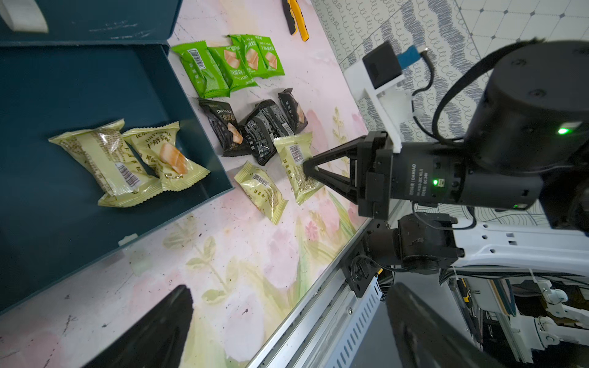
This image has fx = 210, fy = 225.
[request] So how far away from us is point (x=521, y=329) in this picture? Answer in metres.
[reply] Somewhere near 0.802m.
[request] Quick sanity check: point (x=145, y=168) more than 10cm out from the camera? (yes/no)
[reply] Yes
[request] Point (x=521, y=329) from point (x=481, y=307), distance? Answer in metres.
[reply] roughly 0.252m
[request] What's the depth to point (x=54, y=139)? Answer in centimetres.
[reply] Roughly 16.9cm.
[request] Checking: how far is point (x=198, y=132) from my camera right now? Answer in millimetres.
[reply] Around 218mm.
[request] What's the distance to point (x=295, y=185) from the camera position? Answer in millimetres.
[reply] I'd estimate 257mm.
